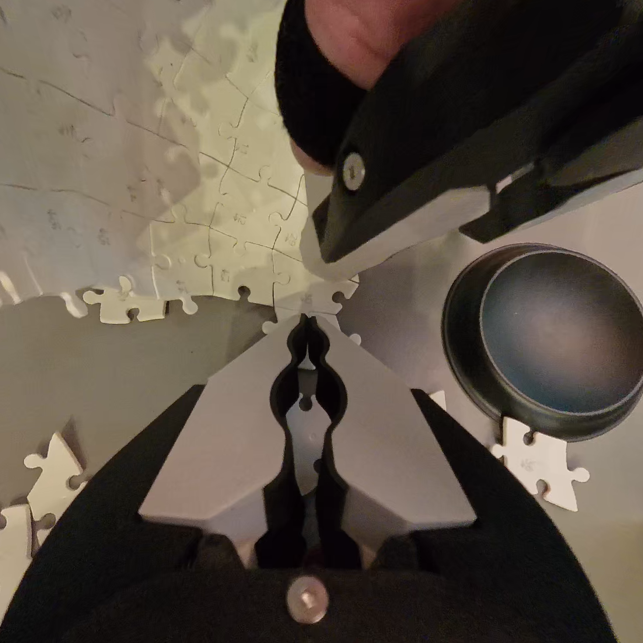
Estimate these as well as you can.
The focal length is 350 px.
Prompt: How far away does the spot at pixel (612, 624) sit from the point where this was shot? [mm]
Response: In this image, the depth of the spot at pixel (612, 624) is roughly 125 mm.

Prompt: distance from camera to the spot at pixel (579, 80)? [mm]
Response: The spot at pixel (579, 80) appears at a camera distance of 40 mm.

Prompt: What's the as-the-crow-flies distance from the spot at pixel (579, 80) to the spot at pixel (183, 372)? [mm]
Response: The direct distance between the spot at pixel (579, 80) and the spot at pixel (183, 372) works out to 142 mm.

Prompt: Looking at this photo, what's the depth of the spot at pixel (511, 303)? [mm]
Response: As far as I can tell, the spot at pixel (511, 303) is 153 mm from the camera.

